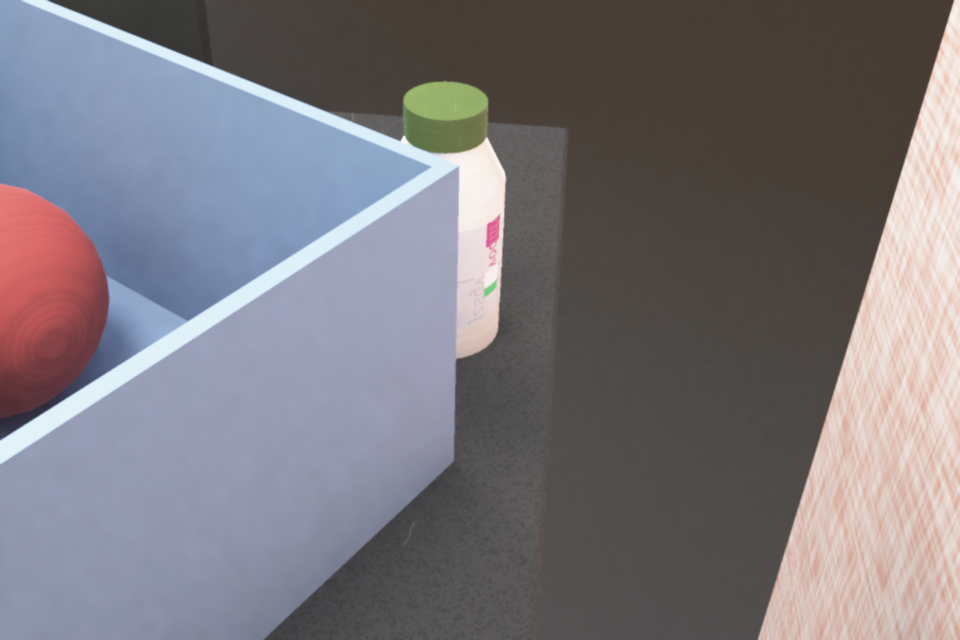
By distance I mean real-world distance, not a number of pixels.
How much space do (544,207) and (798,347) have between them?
113.1 centimetres

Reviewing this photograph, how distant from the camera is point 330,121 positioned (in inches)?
13.03

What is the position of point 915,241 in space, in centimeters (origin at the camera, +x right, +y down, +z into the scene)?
(22.6, -4.1, 56.5)

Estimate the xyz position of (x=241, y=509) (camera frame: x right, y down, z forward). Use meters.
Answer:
(-0.063, 0.050, 0.290)

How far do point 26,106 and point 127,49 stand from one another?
0.085 m

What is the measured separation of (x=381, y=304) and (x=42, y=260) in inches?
4.94

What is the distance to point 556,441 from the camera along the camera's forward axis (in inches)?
55.05

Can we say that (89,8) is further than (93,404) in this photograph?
Yes

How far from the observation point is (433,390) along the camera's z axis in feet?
1.158

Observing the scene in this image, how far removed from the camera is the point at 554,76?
2243 millimetres

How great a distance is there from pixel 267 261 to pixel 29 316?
0.080m

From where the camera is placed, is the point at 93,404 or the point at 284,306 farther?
the point at 284,306

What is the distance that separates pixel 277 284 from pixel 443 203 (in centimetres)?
6.7

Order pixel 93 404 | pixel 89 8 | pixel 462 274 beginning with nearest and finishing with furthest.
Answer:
pixel 93 404 < pixel 462 274 < pixel 89 8

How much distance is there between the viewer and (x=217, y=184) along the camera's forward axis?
380 mm

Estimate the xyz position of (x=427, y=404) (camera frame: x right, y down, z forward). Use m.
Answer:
(-0.017, 0.027, 0.353)

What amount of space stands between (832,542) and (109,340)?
0.456m

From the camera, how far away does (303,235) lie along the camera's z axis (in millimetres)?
364

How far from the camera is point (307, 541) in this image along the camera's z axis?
32.4 cm

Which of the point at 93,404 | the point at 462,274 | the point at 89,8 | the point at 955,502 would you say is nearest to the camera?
the point at 93,404

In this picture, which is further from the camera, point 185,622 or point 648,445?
point 648,445

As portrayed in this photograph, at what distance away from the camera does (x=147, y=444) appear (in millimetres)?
249

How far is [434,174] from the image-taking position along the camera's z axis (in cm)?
30.8
